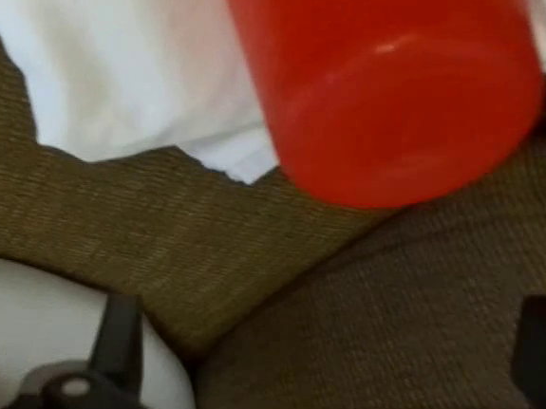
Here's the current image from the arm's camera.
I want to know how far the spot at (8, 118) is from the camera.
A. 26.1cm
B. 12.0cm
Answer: A.
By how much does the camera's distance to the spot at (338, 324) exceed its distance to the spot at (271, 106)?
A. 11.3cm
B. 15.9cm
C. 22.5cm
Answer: C.
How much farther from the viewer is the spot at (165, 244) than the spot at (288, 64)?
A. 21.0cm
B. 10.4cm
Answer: A.
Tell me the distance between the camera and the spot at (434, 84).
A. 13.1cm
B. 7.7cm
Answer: A.
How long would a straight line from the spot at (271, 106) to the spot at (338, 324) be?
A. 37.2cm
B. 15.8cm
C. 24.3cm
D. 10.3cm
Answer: C.
